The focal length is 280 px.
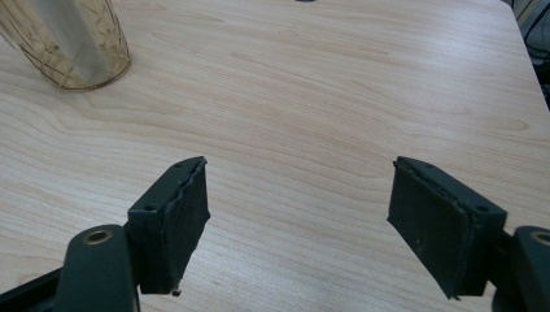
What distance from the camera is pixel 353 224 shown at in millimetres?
167

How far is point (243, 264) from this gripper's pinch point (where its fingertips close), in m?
0.068

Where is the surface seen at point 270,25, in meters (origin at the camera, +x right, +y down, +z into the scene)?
(-0.004, -0.141, 0.302)

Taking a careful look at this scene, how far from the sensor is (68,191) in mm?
175

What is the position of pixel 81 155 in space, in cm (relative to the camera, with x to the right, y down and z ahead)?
(-13.2, -0.1, 19.2)

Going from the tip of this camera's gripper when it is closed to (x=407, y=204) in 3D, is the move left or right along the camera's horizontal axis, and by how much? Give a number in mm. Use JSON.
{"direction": "right", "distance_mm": 34}

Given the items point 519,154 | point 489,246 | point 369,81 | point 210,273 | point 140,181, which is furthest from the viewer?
point 369,81

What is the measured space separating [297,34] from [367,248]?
0.225 metres

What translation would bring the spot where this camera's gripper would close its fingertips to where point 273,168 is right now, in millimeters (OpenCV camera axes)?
(-9, 0, 78)

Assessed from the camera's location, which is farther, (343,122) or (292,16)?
(292,16)

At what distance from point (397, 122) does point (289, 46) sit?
0.427 ft

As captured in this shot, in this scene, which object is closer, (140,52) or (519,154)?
(519,154)

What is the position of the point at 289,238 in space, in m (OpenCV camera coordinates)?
(0.009, 0.047, 0.161)

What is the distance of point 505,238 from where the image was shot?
6.6 cm

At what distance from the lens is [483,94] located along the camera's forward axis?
0.242 metres

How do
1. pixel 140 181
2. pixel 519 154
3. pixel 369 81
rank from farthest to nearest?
pixel 369 81 → pixel 519 154 → pixel 140 181

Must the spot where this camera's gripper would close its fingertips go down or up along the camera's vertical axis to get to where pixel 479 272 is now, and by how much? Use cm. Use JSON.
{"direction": "down", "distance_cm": 2.0}

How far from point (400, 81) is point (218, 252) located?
0.210m

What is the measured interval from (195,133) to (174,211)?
143 millimetres

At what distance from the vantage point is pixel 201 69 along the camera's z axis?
0.829 feet

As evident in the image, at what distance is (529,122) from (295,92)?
0.618 ft

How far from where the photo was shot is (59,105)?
0.722 ft

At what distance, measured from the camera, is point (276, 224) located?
166mm

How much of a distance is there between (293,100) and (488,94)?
0.559ft

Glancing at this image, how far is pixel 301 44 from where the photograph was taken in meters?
0.281

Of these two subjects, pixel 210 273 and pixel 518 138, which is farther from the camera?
pixel 518 138

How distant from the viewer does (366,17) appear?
318mm
